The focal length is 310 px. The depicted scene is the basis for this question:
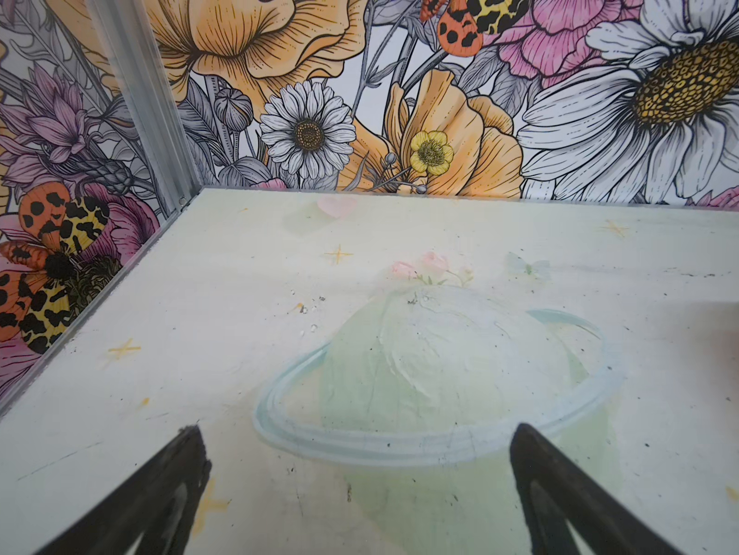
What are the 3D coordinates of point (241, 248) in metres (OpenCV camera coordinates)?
(-0.139, -0.030, 0.334)

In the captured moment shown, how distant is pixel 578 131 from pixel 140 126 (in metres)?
0.547

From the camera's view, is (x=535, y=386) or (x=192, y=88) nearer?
(x=535, y=386)

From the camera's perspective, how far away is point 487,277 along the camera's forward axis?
31.2 centimetres

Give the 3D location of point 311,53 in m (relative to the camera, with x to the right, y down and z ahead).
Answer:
(-0.068, -0.244, 0.355)

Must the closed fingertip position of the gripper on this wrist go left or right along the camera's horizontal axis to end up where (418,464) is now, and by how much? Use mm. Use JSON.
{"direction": "right", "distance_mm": 33}

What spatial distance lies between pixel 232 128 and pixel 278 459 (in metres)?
0.388

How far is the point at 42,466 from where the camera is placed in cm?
18.2

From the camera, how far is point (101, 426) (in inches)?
7.86

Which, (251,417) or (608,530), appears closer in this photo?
(608,530)

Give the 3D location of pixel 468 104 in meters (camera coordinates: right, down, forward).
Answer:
(0.122, -0.199, 0.381)

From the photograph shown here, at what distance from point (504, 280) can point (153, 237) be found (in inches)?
17.16

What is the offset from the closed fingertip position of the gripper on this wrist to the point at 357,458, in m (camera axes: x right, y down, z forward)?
(-0.004, 0.054, 0.096)

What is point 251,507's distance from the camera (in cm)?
17.3

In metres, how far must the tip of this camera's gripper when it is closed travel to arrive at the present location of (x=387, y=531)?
0.106

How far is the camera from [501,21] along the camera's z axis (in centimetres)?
33.1

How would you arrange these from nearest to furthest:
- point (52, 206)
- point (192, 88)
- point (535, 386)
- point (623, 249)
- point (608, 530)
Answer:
point (608, 530) → point (535, 386) → point (52, 206) → point (623, 249) → point (192, 88)

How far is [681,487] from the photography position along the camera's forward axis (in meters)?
0.186

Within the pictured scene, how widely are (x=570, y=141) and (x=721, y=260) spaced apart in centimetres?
19.5

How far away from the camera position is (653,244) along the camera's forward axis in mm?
354

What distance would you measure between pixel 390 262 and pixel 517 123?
24.4cm

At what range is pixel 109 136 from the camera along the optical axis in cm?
33.5

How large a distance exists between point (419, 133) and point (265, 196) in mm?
217

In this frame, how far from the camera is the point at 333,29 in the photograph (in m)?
0.341

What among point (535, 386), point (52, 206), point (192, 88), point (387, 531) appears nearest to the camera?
point (387, 531)

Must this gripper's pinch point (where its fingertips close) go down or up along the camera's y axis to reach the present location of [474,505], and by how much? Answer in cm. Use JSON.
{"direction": "down", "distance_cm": 6.9}

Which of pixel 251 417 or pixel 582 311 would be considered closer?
pixel 251 417
